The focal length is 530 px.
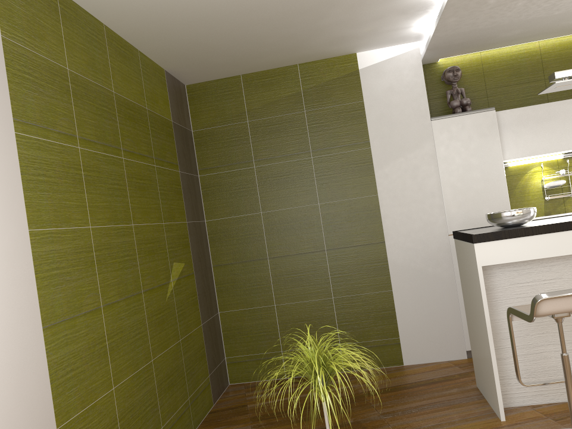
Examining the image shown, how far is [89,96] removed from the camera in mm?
2926

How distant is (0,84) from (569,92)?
183 inches

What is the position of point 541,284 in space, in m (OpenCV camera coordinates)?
(1.62, 0.44, 3.34)

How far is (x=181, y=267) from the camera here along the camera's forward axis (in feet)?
13.1

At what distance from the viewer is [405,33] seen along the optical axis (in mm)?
4298

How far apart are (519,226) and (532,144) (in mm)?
1541

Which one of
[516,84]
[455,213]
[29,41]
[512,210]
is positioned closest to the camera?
[29,41]

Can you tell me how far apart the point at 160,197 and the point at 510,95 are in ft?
10.9

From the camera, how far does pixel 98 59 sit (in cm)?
311

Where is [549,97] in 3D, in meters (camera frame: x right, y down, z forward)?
(2.42, -1.08, 4.85)

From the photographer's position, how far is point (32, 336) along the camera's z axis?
2125mm

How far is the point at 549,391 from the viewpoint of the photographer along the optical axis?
333 cm

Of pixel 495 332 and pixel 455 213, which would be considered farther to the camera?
pixel 455 213

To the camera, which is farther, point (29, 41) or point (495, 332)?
point (495, 332)

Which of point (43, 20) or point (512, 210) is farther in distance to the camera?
point (512, 210)

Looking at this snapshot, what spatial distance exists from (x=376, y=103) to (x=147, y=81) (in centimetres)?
195

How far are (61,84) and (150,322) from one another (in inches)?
59.1

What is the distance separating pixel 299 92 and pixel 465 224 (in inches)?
72.3

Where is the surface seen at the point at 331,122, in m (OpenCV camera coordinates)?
(0.40, -0.81, 4.65)

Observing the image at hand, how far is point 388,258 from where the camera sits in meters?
4.59

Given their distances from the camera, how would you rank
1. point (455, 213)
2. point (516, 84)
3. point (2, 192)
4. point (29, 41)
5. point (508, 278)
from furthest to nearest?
point (516, 84) → point (455, 213) → point (508, 278) → point (29, 41) → point (2, 192)

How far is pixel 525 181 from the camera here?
16.0ft

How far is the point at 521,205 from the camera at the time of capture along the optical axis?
16.0 feet
